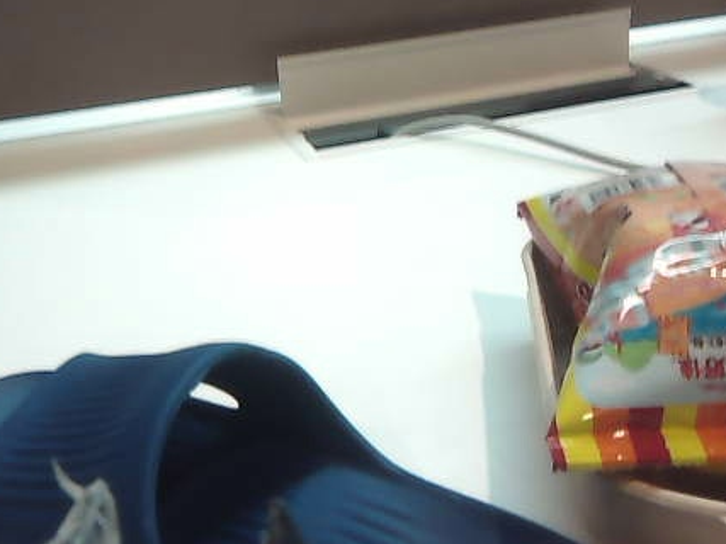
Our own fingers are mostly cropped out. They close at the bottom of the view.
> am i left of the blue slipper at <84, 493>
Nope.
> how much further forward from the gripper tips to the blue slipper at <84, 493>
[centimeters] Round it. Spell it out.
Ten centimetres.
